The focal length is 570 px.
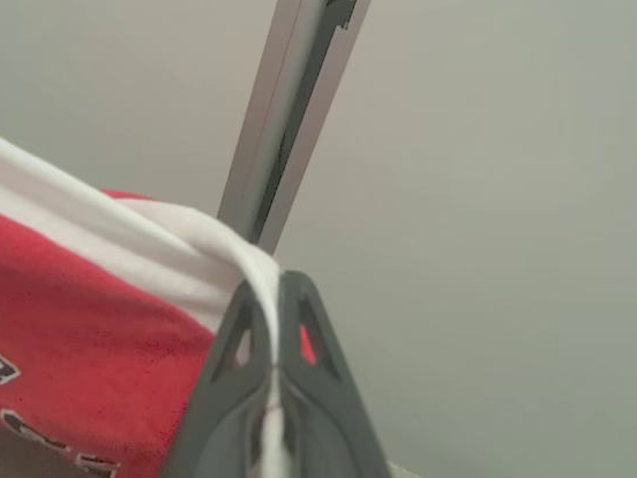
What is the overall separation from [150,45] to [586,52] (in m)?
0.347

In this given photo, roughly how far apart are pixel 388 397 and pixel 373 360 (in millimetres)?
47

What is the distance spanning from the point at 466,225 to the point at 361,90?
143 millimetres

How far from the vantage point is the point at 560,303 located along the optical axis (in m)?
0.500

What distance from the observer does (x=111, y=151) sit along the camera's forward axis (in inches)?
21.85

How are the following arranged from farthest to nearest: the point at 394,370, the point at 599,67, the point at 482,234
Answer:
the point at 394,370 > the point at 482,234 > the point at 599,67

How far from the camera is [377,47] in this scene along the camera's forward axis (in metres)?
0.450

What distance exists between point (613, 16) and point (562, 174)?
0.377 ft

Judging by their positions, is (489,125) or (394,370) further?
(394,370)

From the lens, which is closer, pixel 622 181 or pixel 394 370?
pixel 622 181

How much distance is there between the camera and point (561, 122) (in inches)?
17.23

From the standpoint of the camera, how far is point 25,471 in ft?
0.596

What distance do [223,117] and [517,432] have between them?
1.346 ft

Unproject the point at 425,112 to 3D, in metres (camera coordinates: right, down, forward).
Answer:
(0.083, -0.100, 0.461)

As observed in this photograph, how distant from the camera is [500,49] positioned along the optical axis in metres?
0.428

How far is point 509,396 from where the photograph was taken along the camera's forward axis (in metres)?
0.555

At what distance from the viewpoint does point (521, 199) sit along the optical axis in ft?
1.544

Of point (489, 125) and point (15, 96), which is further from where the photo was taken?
point (15, 96)

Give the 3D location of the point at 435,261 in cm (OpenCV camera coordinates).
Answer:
(10.2, 2.0, 51.6)

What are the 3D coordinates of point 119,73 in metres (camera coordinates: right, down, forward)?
(-0.184, -0.153, 0.513)

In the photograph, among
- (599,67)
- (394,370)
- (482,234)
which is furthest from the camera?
(394,370)

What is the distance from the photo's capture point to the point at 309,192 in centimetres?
52.1
